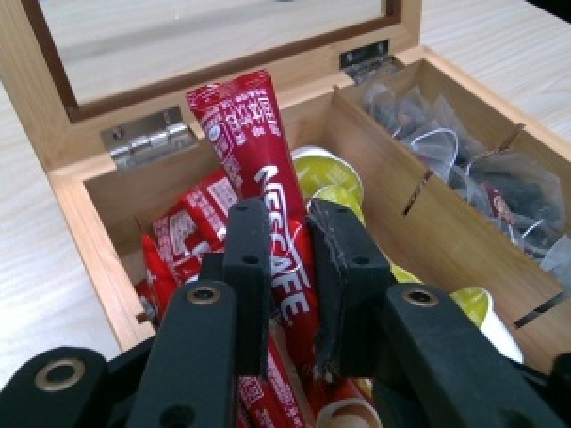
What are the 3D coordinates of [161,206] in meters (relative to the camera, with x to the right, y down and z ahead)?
(-0.063, -0.004, 0.204)

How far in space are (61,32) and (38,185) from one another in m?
0.124

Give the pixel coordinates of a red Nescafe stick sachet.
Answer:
(268, 166)

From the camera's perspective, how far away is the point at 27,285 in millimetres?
210

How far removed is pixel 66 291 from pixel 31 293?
0.019 metres

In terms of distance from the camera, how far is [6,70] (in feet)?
0.476

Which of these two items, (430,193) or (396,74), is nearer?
(430,193)

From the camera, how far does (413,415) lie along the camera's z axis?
0.068 meters

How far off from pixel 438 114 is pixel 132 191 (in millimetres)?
167

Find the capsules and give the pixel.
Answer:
(325, 170)

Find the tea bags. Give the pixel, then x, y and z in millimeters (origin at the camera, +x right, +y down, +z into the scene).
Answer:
(496, 185), at (105, -14, 213)

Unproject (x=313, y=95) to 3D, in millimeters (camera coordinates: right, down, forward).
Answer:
(14, -63, 219)

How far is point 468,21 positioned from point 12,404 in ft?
1.668

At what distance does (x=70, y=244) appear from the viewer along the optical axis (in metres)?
0.228

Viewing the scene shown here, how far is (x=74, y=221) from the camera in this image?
0.500 feet

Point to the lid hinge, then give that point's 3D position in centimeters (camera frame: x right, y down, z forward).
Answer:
(147, 140), at (-6.4, -3.4, 18.4)

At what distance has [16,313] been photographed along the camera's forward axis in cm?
20.0

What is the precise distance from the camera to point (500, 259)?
180 millimetres

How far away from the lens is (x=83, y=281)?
0.707 feet

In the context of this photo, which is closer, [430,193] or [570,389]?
[570,389]

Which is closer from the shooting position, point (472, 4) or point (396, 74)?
point (396, 74)
